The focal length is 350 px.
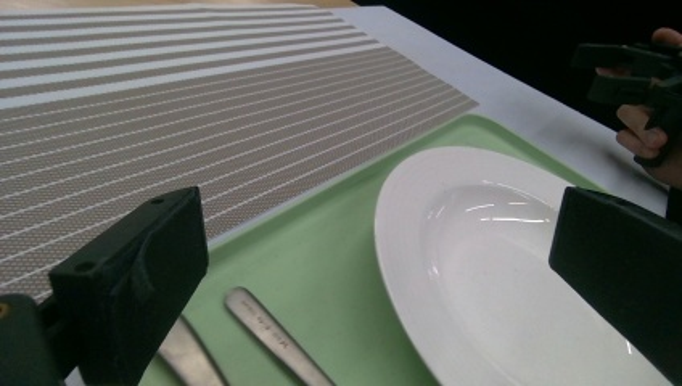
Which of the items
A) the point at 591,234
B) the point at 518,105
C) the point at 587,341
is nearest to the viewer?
the point at 591,234

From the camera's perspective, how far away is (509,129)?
15.77 inches

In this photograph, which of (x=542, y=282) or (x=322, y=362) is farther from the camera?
(x=542, y=282)

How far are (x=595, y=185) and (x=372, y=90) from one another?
0.235 m

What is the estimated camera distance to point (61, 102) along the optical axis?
23.3 centimetres

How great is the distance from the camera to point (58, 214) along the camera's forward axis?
17.6 cm

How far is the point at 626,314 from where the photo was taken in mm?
75

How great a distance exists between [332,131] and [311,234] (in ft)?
0.386

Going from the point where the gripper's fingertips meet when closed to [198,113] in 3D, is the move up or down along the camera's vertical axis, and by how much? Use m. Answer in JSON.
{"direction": "up", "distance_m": 0.063}

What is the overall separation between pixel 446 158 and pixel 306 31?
29.1 centimetres

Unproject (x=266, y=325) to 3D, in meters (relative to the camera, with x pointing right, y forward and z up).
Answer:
(-0.035, 0.162, -0.061)

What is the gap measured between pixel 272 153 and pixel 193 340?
0.471 feet

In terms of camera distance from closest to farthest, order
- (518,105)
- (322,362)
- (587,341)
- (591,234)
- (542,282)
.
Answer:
(591,234)
(322,362)
(587,341)
(542,282)
(518,105)

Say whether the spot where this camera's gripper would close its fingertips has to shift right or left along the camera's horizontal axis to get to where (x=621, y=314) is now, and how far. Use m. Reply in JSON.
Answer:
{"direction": "right", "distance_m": 0.052}

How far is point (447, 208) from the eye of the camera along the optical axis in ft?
0.765

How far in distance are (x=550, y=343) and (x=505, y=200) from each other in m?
0.098

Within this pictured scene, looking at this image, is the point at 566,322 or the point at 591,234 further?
the point at 566,322

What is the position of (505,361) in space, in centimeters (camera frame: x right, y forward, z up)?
(8.7, 18.3, -8.8)

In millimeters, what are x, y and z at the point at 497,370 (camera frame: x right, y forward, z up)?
(67, 149, -76)

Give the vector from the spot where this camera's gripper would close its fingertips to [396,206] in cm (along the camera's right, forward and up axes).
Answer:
(2.2, 8.9, -0.6)

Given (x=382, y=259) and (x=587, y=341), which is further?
(x=587, y=341)

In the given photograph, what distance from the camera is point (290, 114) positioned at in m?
0.297

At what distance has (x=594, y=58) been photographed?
1.243 ft

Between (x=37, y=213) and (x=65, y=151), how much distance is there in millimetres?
48

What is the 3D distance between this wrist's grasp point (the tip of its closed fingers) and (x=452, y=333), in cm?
8.5

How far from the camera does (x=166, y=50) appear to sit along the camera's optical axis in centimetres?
31.6

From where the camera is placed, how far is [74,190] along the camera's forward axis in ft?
0.617
